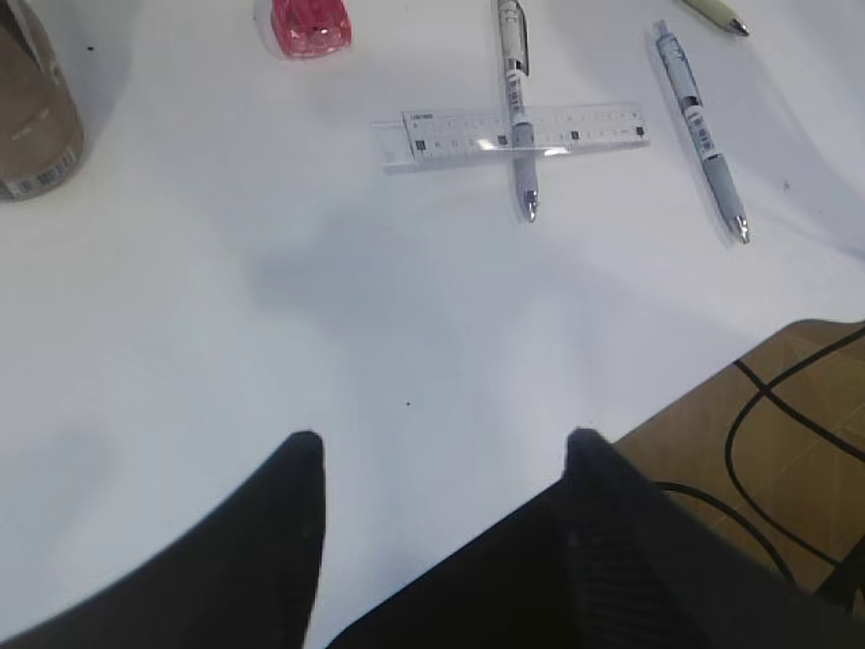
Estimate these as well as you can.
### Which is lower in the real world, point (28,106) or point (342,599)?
point (342,599)

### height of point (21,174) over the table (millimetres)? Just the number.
28

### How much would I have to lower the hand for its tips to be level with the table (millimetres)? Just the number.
194

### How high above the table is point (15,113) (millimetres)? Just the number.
67

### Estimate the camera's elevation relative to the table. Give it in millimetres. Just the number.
312

